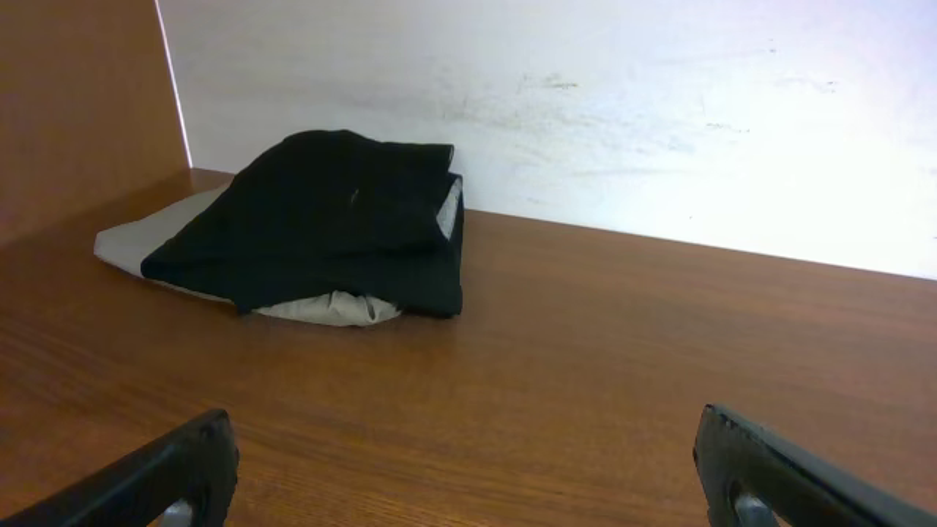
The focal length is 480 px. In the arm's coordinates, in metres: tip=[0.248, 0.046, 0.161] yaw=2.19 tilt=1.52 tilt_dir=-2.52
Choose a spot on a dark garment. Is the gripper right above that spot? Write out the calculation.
Dark garment: at (316, 227)
Going straight down, the gripper lands: below the picture
Error right in the picture ~ -0.137 m
Error up in the picture ~ 0.343 m
Picture right, in the arm's axes = (cos(yaw), sin(yaw)) = (cos(2.19), sin(2.19)) = (-0.580, 0.814)
Picture up, in the arm's axes = (-sin(yaw), cos(yaw)) = (-0.814, -0.580)
Move = error right * picture right + error up * picture up = -0.137 * (-0.580, 0.814) + 0.343 * (-0.814, -0.580) = (-0.200, -0.310) m
New position = tip + move = (0.248, 0.046) + (-0.200, -0.310) = (0.048, -0.264) m
Distance to move = sqrt((-0.200)**2 + (-0.310)**2) = 0.369 m
Lined up (within 0.02 m)? 0.369 >= 0.02, so no
